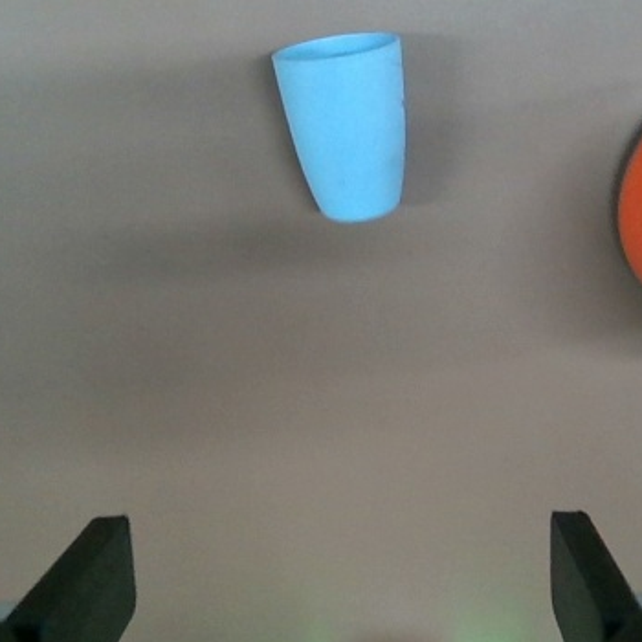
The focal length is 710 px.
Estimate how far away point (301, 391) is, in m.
0.559
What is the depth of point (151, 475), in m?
0.590
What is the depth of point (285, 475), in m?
0.591
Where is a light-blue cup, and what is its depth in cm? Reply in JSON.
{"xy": [342, 88], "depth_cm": 40.6}
